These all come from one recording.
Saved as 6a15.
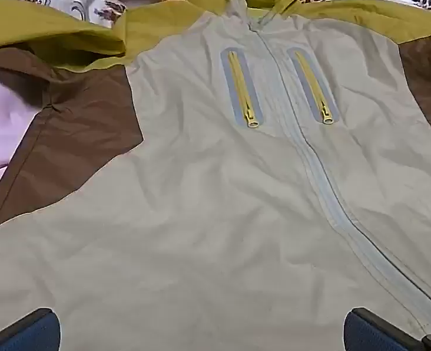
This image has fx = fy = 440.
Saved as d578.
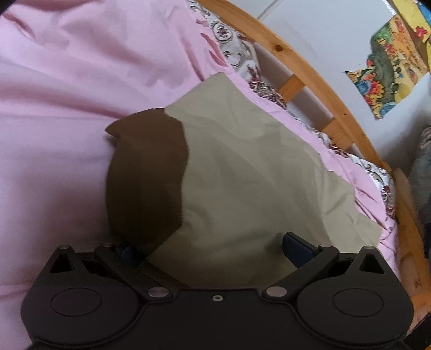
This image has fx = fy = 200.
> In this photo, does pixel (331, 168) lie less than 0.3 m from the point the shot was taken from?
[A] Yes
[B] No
[B]
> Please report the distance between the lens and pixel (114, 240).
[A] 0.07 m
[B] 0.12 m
[B]
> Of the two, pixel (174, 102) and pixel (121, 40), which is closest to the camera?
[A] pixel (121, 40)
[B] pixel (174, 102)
[A]
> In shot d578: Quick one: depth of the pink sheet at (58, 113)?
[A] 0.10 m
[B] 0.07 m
[A]
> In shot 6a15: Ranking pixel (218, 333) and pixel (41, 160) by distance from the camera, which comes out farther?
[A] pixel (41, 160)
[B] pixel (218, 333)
[A]
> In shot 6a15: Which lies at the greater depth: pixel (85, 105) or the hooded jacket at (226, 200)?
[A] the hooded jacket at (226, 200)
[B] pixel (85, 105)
[B]
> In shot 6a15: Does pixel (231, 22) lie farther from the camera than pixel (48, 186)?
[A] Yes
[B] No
[A]
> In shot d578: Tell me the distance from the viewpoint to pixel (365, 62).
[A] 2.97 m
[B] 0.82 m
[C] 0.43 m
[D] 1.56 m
[C]
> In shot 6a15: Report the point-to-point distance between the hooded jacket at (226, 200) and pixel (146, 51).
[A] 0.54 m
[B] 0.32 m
[B]
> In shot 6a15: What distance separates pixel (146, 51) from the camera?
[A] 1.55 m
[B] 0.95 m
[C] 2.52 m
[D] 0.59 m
[D]
